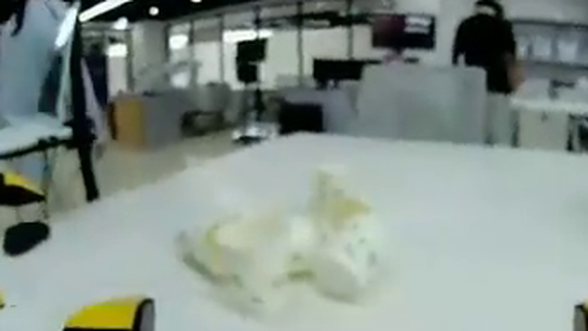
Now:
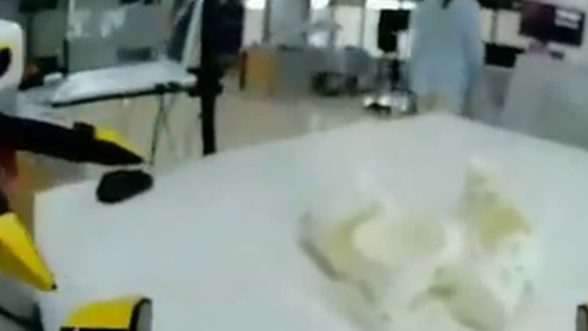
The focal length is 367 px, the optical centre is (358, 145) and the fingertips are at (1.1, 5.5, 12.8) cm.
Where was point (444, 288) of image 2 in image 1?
[305, 271]
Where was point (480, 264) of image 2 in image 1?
[330, 246]
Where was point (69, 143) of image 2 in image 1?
out of view
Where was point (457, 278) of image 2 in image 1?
[313, 260]
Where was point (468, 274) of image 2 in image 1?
[321, 256]
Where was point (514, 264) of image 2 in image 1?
[356, 239]
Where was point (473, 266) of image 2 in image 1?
[325, 248]
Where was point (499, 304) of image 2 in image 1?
[350, 275]
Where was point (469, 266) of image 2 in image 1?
[322, 249]
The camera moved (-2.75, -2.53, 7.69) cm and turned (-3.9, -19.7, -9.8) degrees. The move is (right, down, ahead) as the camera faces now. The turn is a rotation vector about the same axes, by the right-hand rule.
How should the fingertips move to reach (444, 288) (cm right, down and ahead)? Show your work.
Same point in image 1: (305, 271)
Lens distortion: too large to triangulate
Depth ≈ 32.3 cm
Right of the camera ≈ 8.1 cm
Down from the camera ≈ 13.6 cm
From the fingertips = (right, down, depth) - fingertips = (8.1, 13.6, 32.3) - (1.1, 5.5, 12.8) = (7.0, 8.1, 19.5) cm
Between the fingers? no
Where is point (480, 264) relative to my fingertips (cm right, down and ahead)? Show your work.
Same point in image 1: (330, 246)
Lens distortion: too large to triangulate
Depth ≈ 30.2 cm
Right of the camera ≈ 10.8 cm
Down from the camera ≈ 10.6 cm
From the fingertips = (right, down, depth) - fingertips = (10.8, 10.6, 30.2) - (1.1, 5.5, 12.8) = (9.7, 5.1, 17.4) cm
Between the fingers? no
